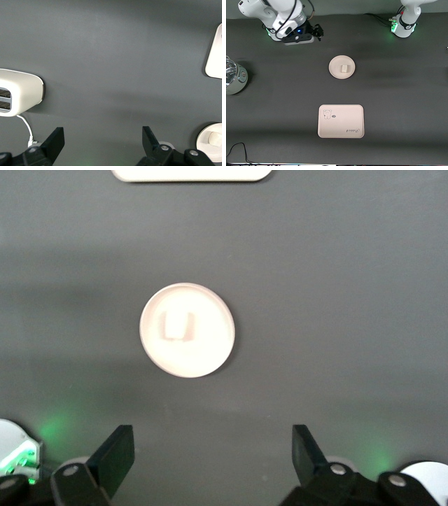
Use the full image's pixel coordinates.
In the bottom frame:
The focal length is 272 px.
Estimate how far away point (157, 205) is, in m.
0.523
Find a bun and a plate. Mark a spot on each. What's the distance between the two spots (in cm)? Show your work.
Bun: at (176, 324), depth ≈ 53.2 cm
Plate: at (209, 354), depth ≈ 57.2 cm
Difference in the image plane ≈ 8.9 cm
Depth difference = 57.2 - 53.2 = 4.0 cm
Total distance = sqrt(difference in the image plane^2 + depth difference^2) = sqrt(8.9^2 + 4.0^2) = 9.8 cm
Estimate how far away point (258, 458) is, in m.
0.642
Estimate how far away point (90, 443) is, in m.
0.692
